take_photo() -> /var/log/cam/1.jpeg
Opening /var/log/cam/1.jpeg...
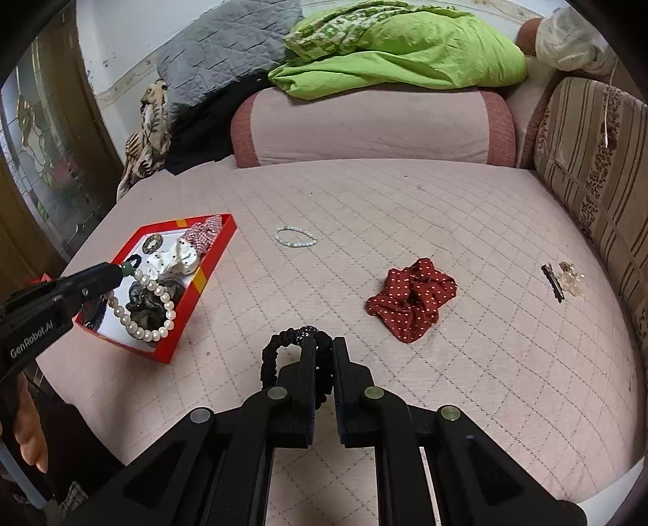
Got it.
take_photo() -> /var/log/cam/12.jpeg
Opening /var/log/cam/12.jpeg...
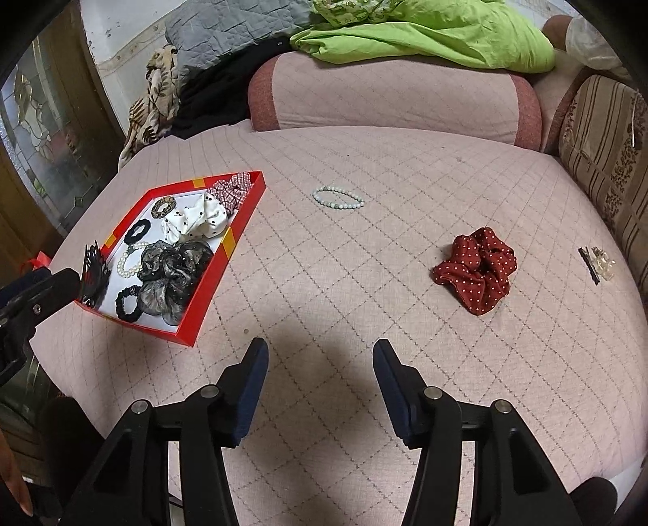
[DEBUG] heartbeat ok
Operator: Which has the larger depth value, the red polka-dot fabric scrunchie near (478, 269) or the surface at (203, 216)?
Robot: the surface at (203, 216)
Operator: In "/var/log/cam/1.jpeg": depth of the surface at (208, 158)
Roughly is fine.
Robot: about 0.68m
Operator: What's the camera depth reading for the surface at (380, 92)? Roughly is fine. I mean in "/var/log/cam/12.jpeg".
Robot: about 0.44m
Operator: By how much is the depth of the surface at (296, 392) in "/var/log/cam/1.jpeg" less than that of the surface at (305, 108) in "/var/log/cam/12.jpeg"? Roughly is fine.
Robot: 0.43m
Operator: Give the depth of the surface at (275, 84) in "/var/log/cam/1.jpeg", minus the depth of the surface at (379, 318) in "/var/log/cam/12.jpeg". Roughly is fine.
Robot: 0.36m
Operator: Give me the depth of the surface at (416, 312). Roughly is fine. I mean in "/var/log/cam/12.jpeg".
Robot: about 0.21m
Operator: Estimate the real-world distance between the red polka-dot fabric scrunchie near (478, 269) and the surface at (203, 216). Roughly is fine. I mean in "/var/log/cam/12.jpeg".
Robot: about 0.29m
